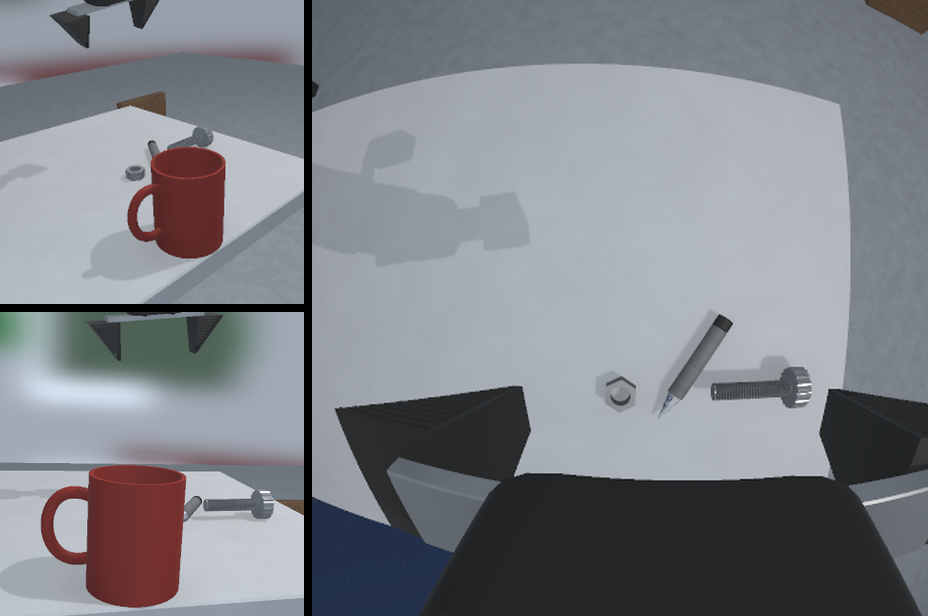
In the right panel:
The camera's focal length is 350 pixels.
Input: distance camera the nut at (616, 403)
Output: 296 millimetres
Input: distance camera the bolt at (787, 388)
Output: 279 millimetres
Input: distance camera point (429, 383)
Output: 305 millimetres
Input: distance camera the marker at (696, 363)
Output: 289 millimetres
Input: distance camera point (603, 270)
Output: 300 millimetres
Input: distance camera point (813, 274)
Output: 300 millimetres
